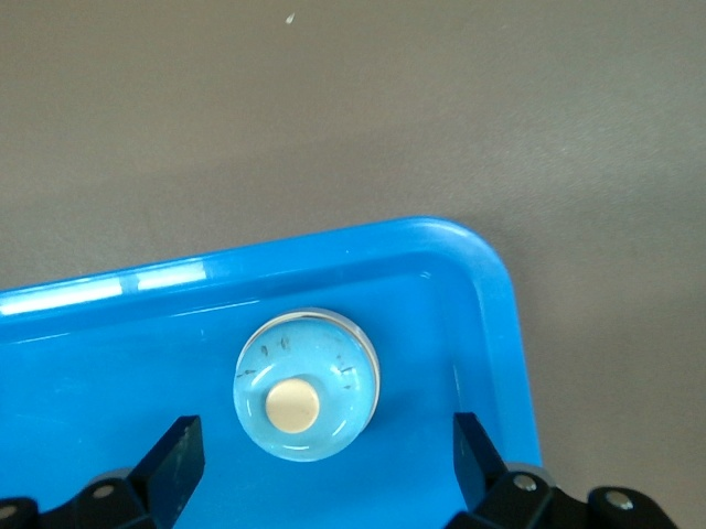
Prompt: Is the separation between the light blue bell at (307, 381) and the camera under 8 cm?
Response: no

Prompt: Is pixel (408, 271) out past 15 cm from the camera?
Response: yes

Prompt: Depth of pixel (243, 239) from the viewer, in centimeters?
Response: 20 cm

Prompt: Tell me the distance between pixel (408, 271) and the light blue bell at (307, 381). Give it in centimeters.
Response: 7 cm

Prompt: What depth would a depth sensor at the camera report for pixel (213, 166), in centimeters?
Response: 20 cm

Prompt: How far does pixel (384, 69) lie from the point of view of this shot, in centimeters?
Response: 19 cm

